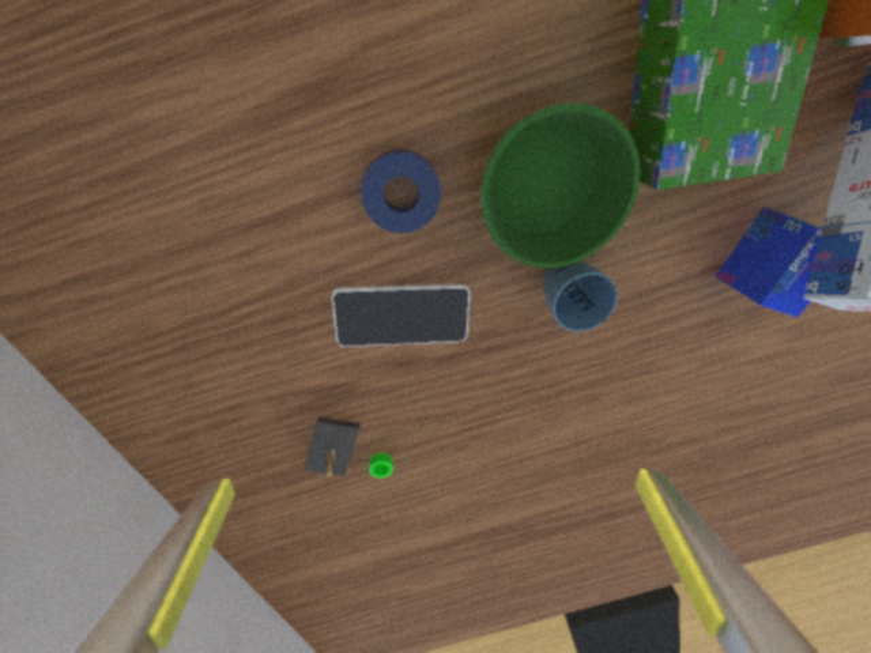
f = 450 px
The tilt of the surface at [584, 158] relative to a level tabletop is 0°.
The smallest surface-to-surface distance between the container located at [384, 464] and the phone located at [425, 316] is 0.168m.
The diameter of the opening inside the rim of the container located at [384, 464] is 0.021m.
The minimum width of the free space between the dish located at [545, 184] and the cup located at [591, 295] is 0.010m.
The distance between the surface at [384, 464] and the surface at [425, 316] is 0.228m.
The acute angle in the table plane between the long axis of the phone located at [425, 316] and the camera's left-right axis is 1°.
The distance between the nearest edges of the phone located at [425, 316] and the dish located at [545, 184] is 0.067m.
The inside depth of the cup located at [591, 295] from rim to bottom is 0.055m.
